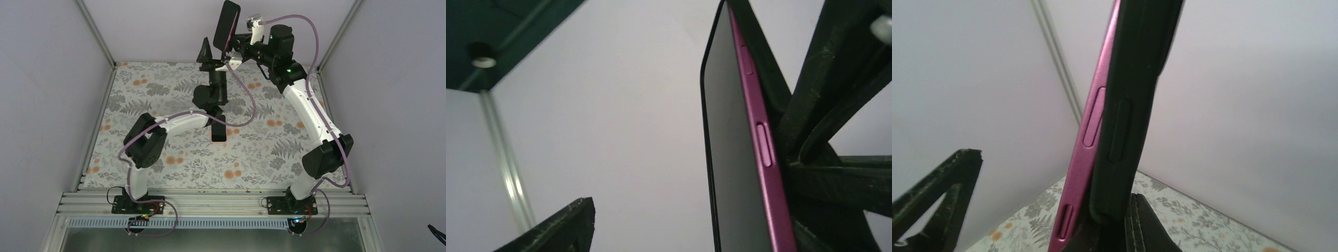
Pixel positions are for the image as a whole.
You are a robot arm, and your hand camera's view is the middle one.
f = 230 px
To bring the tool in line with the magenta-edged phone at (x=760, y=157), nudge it right.
